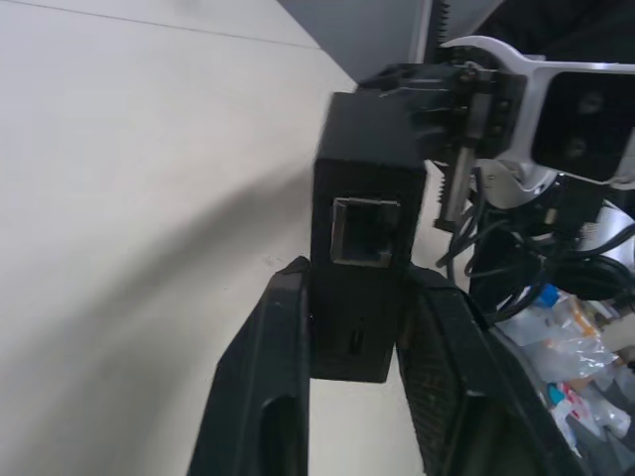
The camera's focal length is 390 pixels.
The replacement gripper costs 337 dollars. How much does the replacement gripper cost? 337 dollars
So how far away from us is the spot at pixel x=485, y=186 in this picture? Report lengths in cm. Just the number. 30.6
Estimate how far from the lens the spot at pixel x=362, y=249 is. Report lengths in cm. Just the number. 8.0
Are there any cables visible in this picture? Yes, dark cables on the right.
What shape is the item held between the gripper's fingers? A rectangular block
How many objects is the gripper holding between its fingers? The gripper is holding one object.
